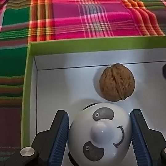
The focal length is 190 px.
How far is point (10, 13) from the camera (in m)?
0.222
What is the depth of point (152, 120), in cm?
14.7
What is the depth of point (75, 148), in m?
0.103
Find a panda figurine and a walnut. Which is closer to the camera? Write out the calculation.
Panda figurine: pixel (99, 142), depth: about 9.9 cm
Walnut: pixel (117, 82), depth: about 14.2 cm
Compare the depths: 9.9 < 14.2
Closer to the camera: panda figurine
